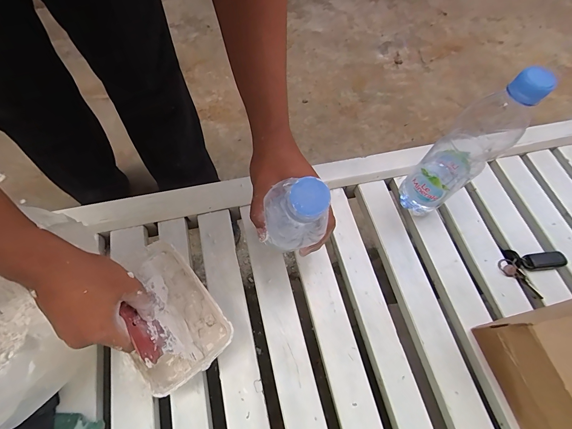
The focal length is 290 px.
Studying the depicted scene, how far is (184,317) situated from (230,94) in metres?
0.937

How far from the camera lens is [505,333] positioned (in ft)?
1.134

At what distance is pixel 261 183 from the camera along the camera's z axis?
12.53 inches

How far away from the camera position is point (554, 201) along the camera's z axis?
53.7 centimetres

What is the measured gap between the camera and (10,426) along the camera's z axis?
0.278m

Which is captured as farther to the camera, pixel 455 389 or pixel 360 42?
pixel 360 42

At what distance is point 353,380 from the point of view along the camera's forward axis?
14.82 inches

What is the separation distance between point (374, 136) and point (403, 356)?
840mm

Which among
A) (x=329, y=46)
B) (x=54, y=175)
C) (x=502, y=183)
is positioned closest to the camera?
(x=502, y=183)

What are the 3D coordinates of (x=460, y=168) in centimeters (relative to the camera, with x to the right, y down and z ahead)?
(24.9, -6.6, 43.2)

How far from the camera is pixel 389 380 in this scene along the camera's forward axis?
382 mm

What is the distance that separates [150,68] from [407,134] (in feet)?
2.929

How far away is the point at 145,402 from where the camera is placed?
351 mm

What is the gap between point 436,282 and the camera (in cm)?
44.8

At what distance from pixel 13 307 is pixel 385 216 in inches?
21.25

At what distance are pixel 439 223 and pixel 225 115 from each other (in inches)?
33.02

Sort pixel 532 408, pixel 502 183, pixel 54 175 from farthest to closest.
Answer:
pixel 54 175 > pixel 502 183 > pixel 532 408

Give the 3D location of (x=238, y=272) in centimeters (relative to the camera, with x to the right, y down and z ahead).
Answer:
(-7.1, 8.6, 42.6)

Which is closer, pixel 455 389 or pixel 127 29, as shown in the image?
pixel 455 389

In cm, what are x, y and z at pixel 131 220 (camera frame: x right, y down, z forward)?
(-23.8, 0.9, 44.3)

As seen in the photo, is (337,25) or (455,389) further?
(337,25)

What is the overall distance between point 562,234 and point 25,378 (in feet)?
2.472

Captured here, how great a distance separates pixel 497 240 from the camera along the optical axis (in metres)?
0.486
